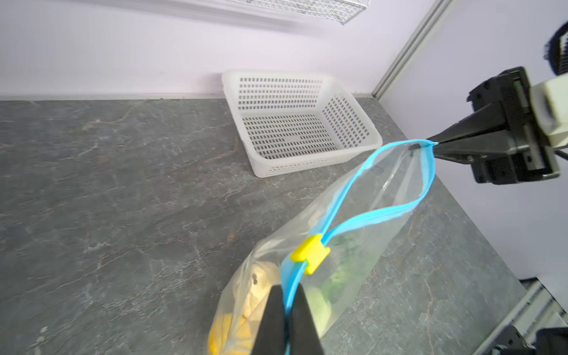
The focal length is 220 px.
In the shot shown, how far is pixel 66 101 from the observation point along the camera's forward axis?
1.474 ft

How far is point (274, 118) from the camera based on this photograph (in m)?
0.609

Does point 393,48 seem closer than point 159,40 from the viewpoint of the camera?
No

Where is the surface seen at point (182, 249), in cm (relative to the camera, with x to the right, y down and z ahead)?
(-17.3, 11.3, 37.2)

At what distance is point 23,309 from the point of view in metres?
0.280

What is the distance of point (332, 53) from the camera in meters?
0.680

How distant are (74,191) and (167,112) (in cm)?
23.4

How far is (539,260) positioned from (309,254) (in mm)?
842

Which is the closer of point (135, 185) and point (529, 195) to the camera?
point (135, 185)

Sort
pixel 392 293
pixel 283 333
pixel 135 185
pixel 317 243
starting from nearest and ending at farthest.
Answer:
pixel 283 333, pixel 317 243, pixel 135 185, pixel 392 293

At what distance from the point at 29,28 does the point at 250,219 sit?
1.646ft

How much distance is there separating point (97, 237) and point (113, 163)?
0.449 feet

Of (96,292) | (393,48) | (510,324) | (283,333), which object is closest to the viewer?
(283,333)

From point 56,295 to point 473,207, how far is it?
3.178 feet

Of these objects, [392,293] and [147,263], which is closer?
[147,263]

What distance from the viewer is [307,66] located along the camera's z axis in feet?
2.235

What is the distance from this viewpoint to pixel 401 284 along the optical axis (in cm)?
46.6

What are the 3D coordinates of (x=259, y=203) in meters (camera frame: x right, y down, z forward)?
(-0.051, 0.051, 0.463)

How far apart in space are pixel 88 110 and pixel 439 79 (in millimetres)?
976

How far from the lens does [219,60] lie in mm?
555

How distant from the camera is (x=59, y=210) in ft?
1.136

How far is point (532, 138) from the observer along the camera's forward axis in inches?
7.83

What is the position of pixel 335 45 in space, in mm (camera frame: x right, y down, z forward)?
(155, -375, 660)
